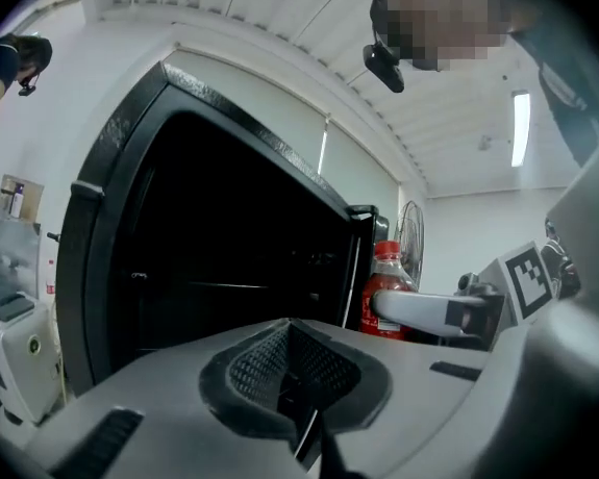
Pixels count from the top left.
Question: At what distance from the camera does the surface at (353,250) appear? A rough figure will do.
Answer: 1 ft.

Question: Which is the more faraway one, the surface at (398,167) or the surface at (422,283)?
Answer: The surface at (422,283).

Question: Give me the direct distance from the surface at (398,167) to the surface at (317,177). A rough figure will do.
Answer: 9 ft.

Question: Depth-wise, how much farther is the surface at (432,256) than the surface at (317,177)? A rough figure will do.
Answer: 8 ft.

Question: From where this photo was taken, how far away is the surface at (427,198)? A rough figure will do.
Answer: 9 ft.

Question: 2 ft: is the surface at (329,103) farther than that from the camera?
Answer: Yes.

